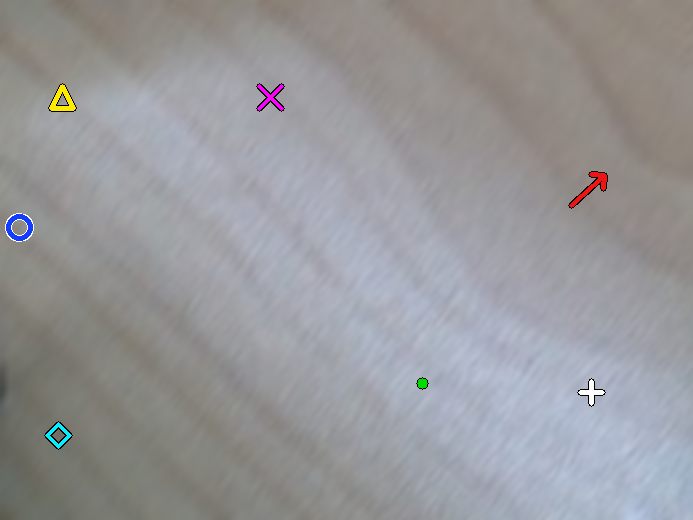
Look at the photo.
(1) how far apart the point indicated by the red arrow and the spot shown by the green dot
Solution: Somewhere around 3.2 centimetres.
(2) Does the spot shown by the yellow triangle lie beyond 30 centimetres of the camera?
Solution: nope
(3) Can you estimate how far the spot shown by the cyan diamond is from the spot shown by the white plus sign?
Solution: Estimated: 5.4 centimetres.
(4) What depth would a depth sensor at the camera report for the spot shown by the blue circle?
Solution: Around 10.5 centimetres.
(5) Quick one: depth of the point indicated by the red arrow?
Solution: 10.6 centimetres or so.
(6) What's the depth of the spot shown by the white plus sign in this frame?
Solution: Looks like 9.7 centimetres.
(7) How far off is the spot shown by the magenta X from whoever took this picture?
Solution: That's 11.1 centimetres.
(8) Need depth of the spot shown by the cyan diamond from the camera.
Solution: Close to 9.7 centimetres.
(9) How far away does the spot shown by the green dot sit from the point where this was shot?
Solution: It's roughly 9.8 centimetres from the lens.
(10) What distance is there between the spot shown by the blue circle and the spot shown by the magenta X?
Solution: ~3.2 centimetres
